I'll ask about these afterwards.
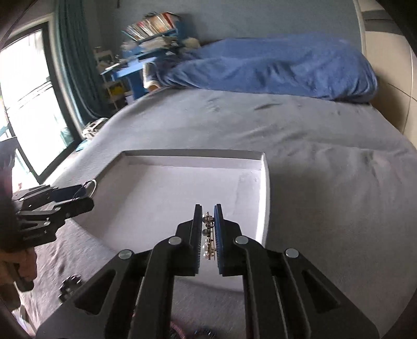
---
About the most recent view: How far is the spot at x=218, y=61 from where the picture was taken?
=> 76.5 cm
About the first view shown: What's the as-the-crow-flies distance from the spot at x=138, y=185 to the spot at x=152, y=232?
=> 10.9 cm
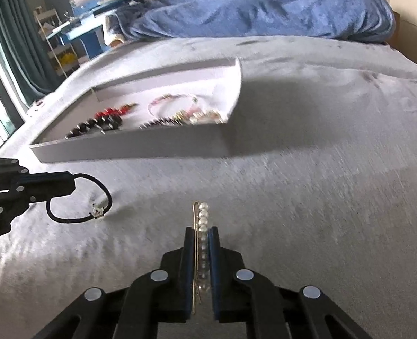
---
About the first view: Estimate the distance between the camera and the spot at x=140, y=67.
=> 118.4 cm
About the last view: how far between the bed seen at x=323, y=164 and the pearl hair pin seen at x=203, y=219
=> 11.5 cm
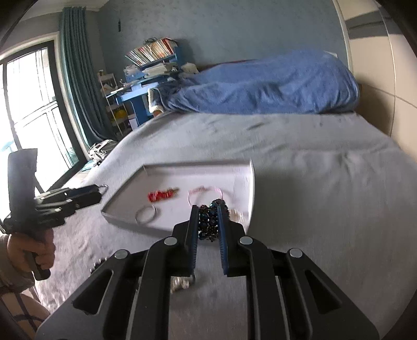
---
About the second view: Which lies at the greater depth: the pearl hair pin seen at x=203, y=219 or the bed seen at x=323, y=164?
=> The bed
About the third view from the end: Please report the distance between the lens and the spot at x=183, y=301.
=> 12.3 cm
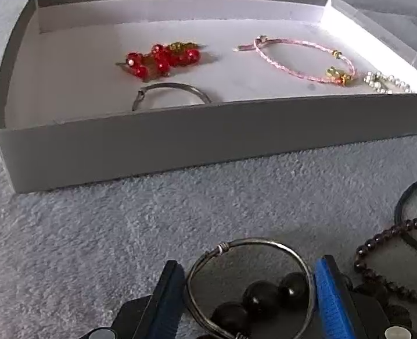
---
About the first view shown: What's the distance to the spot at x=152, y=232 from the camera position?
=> 19.6 cm
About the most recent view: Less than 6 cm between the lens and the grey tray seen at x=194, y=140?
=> No
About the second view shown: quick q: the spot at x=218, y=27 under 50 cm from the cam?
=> No
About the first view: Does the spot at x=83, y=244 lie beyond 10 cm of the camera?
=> Yes
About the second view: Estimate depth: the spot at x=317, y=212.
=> 13.3 cm
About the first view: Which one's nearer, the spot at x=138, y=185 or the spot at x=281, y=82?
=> The spot at x=138, y=185
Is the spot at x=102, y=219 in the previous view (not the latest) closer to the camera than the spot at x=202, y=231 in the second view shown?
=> No
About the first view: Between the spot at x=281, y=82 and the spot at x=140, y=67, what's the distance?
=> 124.6 cm
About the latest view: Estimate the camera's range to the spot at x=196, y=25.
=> 29.8 cm
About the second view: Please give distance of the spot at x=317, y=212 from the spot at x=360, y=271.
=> 5.2 cm
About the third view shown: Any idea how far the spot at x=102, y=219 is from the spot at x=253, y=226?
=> 33.5 cm
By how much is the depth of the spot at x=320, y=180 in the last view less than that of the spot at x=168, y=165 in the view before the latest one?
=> 22.5 cm
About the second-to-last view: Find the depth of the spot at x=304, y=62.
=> 68.6 cm
